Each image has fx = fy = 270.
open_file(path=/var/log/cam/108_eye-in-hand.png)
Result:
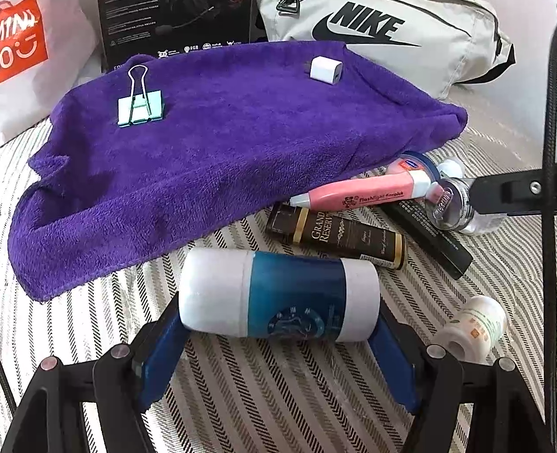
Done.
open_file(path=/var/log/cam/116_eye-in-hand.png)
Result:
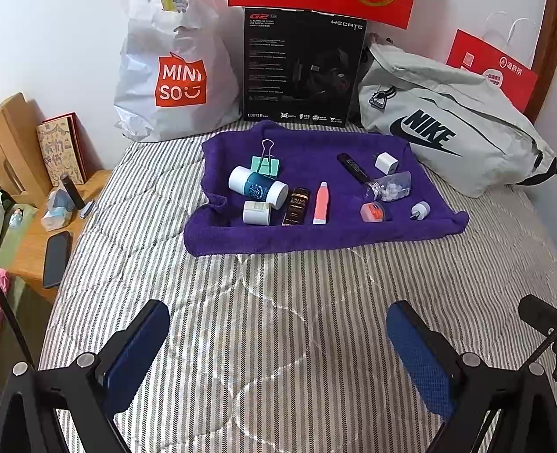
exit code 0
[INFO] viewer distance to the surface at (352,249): 13.1 in
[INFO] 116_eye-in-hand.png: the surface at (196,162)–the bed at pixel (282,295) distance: 10.6 in
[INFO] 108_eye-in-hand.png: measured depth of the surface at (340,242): 5.4 in
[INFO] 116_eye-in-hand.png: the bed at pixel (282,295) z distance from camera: 11.4 in
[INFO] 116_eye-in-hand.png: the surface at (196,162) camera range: 16.9 in
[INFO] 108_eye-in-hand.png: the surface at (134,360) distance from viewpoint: 2.6 in
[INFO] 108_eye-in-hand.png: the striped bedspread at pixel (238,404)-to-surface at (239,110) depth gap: 4.9 in
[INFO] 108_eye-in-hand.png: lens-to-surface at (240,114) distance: 8.4 in
